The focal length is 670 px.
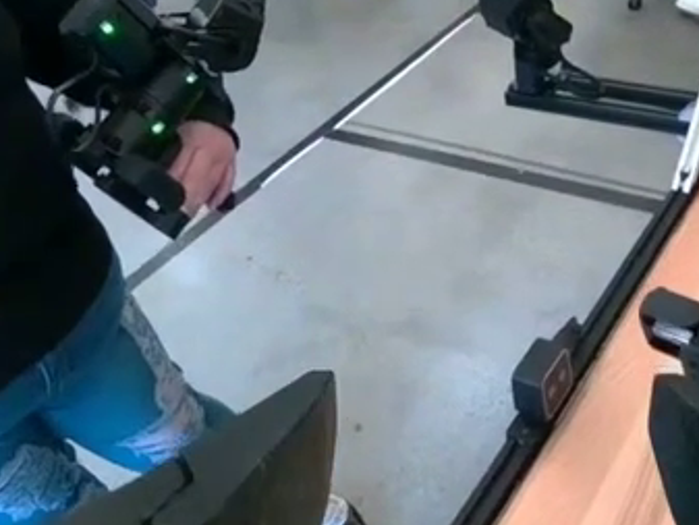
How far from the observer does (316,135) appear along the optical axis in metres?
2.746

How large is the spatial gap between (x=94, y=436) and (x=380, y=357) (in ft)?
3.405

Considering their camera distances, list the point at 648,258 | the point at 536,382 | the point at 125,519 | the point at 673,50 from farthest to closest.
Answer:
1. the point at 673,50
2. the point at 648,258
3. the point at 536,382
4. the point at 125,519

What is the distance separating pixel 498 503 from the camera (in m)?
0.470

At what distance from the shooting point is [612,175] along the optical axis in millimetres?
2107

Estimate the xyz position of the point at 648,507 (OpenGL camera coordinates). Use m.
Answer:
(0.207, -0.170, -0.439)

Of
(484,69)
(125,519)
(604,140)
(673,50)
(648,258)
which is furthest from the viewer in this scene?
(484,69)

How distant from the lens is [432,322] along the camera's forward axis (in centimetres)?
180.2

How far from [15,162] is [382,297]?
1410 millimetres

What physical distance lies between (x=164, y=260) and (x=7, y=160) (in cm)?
177.7

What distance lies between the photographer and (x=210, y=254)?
7.529 ft

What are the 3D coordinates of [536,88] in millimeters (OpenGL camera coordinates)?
(245, 228, -864)

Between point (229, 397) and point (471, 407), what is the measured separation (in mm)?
635

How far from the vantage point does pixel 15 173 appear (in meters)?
0.584

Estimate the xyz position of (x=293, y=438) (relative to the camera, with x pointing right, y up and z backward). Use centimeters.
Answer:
(-0.7, -2.2, -8.4)

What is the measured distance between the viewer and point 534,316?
172.9 centimetres

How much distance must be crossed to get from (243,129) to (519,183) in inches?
50.13

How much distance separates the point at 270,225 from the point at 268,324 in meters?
0.491

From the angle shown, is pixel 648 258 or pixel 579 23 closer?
pixel 648 258

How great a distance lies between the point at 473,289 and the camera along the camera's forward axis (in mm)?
1862

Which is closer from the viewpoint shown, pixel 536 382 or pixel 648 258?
pixel 536 382

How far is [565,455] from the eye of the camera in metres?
0.487

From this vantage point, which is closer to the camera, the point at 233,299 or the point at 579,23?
the point at 233,299
